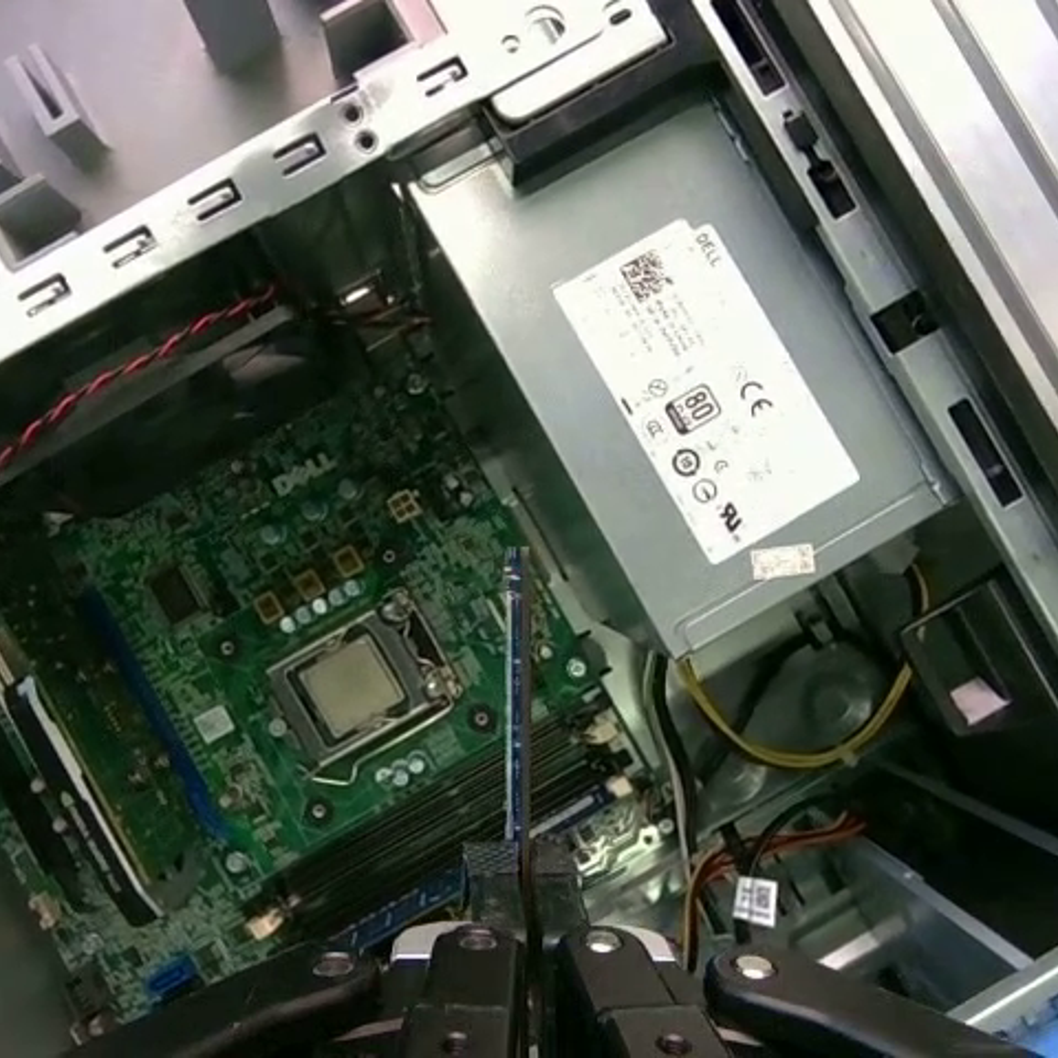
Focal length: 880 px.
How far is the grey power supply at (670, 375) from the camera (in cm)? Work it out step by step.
Real span ≈ 11.6 cm
Edge pixels: (560, 178), (792, 594)
Span in pixels = √((792 - 560)² + (594 - 178)²) = 476 px
Depth = focal length · real span / span in pixels = 880 · 11.6 / 476 = 21.4 cm
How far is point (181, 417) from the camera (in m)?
0.249
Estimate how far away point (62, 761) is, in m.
0.281
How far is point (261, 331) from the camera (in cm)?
21.1
